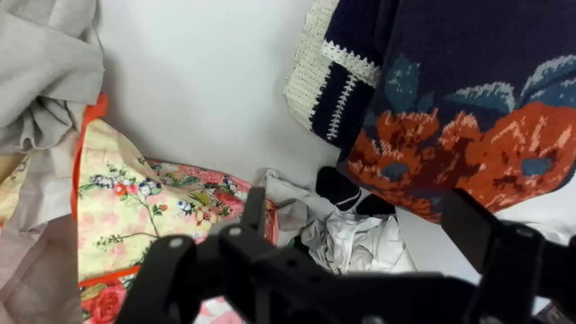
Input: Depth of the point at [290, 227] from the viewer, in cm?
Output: 60.3 cm.
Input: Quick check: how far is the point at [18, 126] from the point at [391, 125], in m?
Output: 0.426 m.
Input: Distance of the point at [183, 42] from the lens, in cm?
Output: 46.2 cm.
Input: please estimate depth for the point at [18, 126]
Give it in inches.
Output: 15.0 in.
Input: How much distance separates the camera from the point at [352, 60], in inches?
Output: 15.2 in.
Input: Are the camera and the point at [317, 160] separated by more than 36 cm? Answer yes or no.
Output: Yes.
